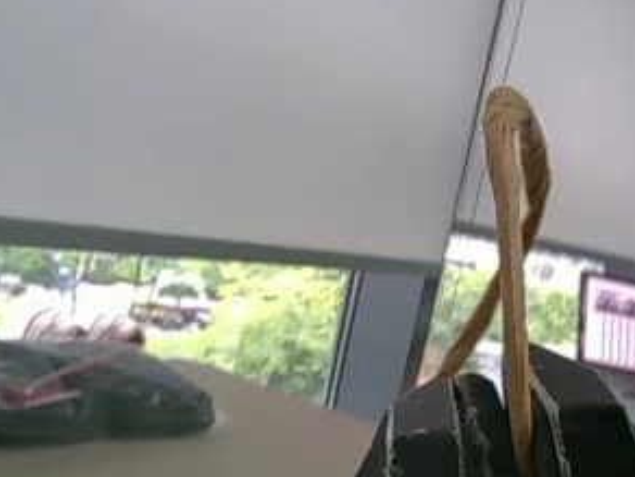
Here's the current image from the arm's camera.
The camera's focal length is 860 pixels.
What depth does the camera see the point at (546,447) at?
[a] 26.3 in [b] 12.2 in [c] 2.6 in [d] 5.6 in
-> c
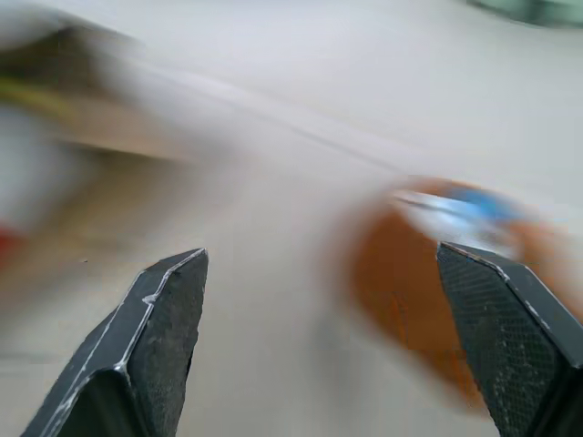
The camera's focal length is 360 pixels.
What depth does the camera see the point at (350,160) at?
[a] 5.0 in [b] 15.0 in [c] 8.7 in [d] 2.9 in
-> c
